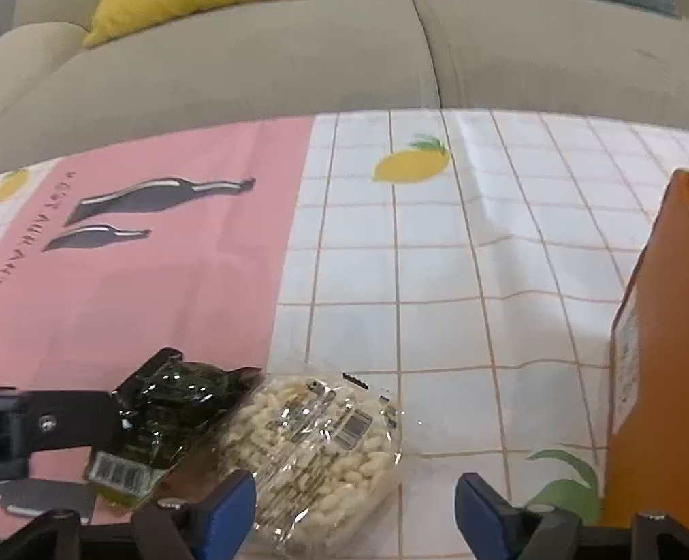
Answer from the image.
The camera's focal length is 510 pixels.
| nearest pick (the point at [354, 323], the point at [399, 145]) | The point at [354, 323]. |
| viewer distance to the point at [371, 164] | 402 mm. |
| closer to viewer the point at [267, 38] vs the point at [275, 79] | The point at [275, 79]. |
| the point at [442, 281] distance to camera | 301 mm. |
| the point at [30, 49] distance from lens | 874 mm. |
